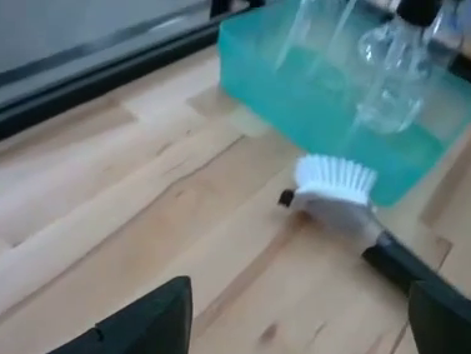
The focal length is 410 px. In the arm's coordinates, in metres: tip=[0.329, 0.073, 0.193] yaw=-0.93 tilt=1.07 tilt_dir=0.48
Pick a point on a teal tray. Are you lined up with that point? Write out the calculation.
Teal tray: pixel (304, 93)
Going straight down, the gripper lands: below the picture
Error right in the picture ~ 0.058 m
Error up in the picture ~ 0.301 m
Picture right, in the arm's axes = (cos(yaw), sin(yaw)) = (cos(-0.93), sin(-0.93)) = (0.598, -0.802)
Picture up, in the arm's axes = (-sin(yaw), cos(yaw)) = (0.802, 0.598)
Move = error right * picture right + error up * picture up = 0.058 * (0.598, -0.802) + 0.301 * (0.802, 0.598) = (0.276, 0.133) m
Goal = tip + move = (0.329, 0.073) + (0.276, 0.133) = (0.605, 0.206) m
Distance to move = sqrt(0.276**2 + 0.133**2) = 0.306 m
Lined up (within 0.02 m)? 0.306 >= 0.02, so no
